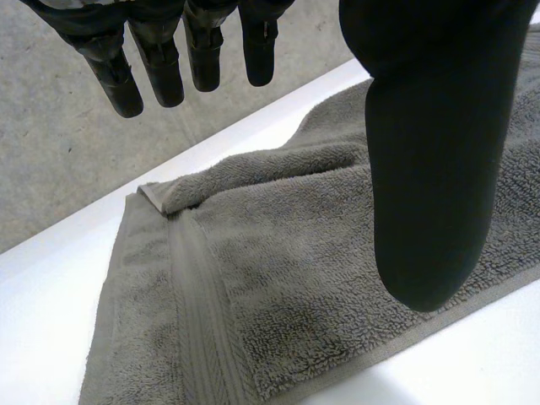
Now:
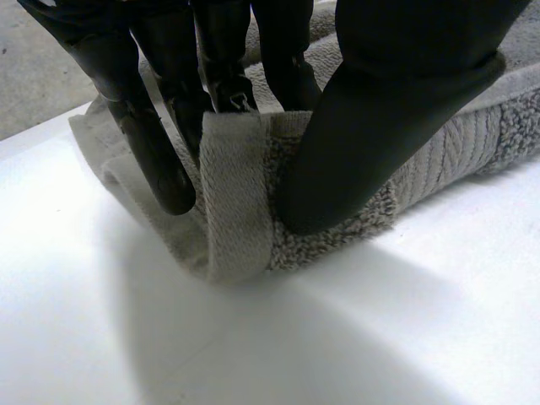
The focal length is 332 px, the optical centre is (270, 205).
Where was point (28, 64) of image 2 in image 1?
[86, 157]
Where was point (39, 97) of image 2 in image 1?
[93, 181]
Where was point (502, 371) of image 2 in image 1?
out of view
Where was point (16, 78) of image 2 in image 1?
[77, 168]
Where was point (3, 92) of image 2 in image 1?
[68, 180]
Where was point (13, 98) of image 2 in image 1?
[74, 184]
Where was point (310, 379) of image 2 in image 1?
out of view
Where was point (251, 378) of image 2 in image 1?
out of view
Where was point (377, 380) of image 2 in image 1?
out of view
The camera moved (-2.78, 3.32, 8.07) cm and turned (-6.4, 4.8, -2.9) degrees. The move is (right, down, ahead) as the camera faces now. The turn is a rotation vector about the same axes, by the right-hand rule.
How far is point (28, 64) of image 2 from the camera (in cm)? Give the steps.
Match in image 1: (86, 157)
Lens distortion: small
Without the rotation = (86, 157) rotated by (6.4, -4.8, 2.9) degrees = (46, 104)
Parallax in y = 104 − 64 = 40 px
Pixels from centre = 104 − 205 = -101 px
Depth = (focal length × move down − pixels from centre × move ahead) / parallax = (332 × 3.32 − (-101) × 8.07) / 40 = (1102.24 − (-815.07)) / 40 = 1917.31 / 40 = 47.9 cm
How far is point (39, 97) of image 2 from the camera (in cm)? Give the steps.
Match in image 1: (93, 181)
Lens distortion: small
Without the rotation = (93, 181) rotated by (6.4, -4.8, 2.9) degrees = (55, 131)
Parallax in y = 131 − 97 = 34 px
Pixels from centre = 131 − 205 = -74 px
Depth = (focal length × move down − pixels from centre × move ahead) / parallax = (332 × 3.32 − (-74) × 8.07) / 34 = (1102.24 − (-597.18)) / 34 = 1699.42 / 34 = 50.0 cm
